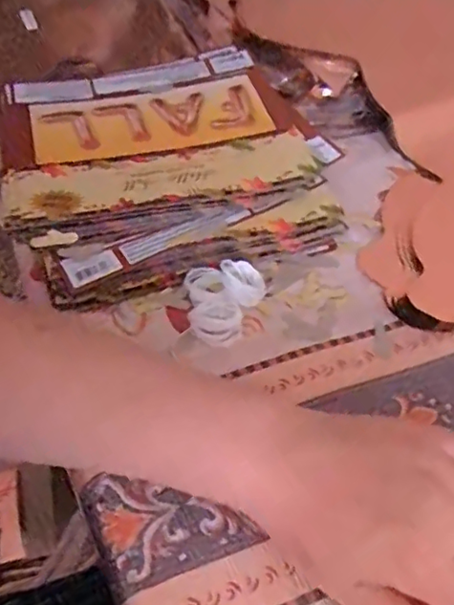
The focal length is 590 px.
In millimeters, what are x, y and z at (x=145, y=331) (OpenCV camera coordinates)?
(-50, 18, 365)

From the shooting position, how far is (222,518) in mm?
297

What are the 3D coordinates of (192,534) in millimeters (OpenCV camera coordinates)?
(-17, 114, 292)

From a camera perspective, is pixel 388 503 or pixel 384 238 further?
pixel 384 238

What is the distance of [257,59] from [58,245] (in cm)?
24.1

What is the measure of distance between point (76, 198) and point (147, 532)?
204 millimetres

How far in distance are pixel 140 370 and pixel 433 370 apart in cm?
17.6

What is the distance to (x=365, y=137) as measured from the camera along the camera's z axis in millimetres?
503

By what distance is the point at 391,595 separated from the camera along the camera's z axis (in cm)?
24.5

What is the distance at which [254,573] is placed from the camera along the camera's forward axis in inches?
11.09

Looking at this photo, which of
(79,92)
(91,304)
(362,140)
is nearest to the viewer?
(91,304)

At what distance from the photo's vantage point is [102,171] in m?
0.389

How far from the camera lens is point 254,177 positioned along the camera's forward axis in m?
0.401

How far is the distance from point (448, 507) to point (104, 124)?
0.327 metres

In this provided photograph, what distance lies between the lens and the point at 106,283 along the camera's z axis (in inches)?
14.48

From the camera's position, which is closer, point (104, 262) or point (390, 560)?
point (390, 560)

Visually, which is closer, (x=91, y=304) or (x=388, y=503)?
(x=388, y=503)

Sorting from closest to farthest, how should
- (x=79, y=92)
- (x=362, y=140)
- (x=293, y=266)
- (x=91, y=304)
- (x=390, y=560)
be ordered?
(x=390, y=560), (x=91, y=304), (x=293, y=266), (x=79, y=92), (x=362, y=140)

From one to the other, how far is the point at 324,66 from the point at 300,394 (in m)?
0.302

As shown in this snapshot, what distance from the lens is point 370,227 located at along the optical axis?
42.3 cm

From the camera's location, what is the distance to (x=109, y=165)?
15.49 inches

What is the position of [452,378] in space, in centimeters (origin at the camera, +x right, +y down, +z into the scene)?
(13.5, 4.5, 35.6)
